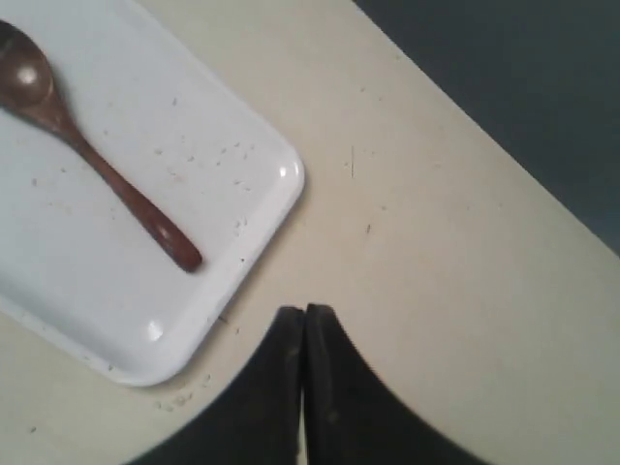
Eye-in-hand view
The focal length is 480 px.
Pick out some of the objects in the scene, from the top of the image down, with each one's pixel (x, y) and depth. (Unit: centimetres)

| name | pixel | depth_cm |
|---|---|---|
| brown wooden spoon | [28, 90] | 26.8 |
| white rectangular tray | [77, 269] | 26.9 |

